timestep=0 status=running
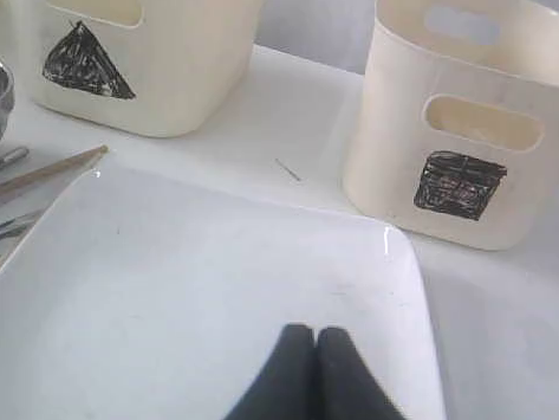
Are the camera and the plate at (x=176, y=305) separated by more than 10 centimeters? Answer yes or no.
yes

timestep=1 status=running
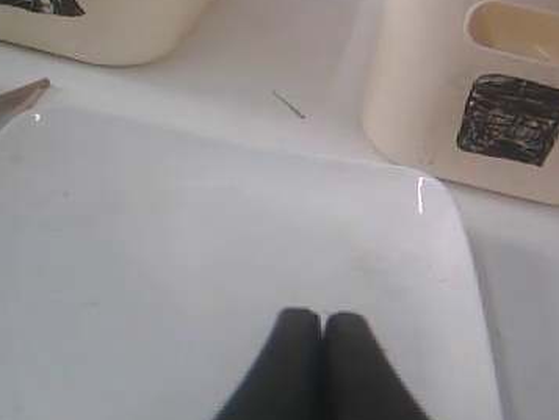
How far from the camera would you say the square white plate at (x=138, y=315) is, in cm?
approx. 27.9 centimeters

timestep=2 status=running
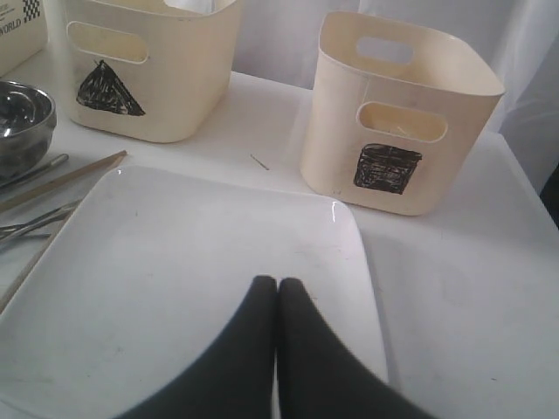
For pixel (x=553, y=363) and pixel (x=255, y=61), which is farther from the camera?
pixel (x=255, y=61)

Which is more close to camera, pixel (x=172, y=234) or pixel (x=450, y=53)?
pixel (x=172, y=234)

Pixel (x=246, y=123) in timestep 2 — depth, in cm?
approx. 47.0 centimeters

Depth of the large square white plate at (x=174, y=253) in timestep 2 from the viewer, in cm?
approx. 29.2 centimeters

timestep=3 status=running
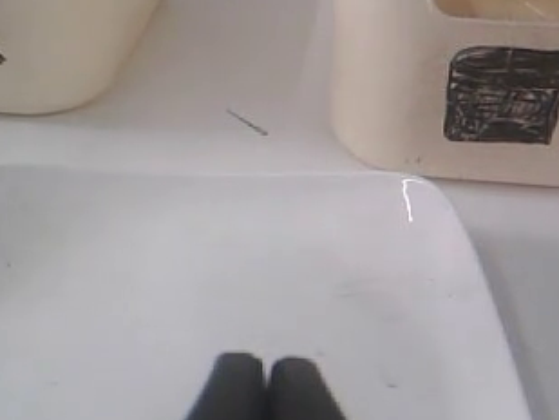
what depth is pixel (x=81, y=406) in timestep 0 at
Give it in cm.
approx. 23.8 centimeters

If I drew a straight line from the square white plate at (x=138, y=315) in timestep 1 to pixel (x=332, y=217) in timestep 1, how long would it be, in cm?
approx. 9.4 centimeters

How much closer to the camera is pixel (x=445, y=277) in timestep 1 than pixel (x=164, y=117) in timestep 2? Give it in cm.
7.9 centimeters

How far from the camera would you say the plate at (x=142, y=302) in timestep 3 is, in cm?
approx. 39.4 centimeters

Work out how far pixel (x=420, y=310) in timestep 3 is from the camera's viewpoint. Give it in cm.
approx. 39.3 centimeters

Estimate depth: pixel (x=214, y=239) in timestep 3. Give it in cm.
approx. 43.1 centimeters

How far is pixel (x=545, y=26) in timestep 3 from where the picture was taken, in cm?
approx. 40.0 centimeters

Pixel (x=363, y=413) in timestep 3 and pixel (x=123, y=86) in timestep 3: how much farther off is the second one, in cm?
approx. 21.2 centimeters

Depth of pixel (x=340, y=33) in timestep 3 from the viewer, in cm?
approx. 44.3 centimeters

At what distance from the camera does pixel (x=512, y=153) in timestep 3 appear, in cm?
approx. 45.5 centimeters

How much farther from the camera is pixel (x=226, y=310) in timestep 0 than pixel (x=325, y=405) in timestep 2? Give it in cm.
22.7 centimeters

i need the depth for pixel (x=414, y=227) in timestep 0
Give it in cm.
approx. 36.1 centimeters

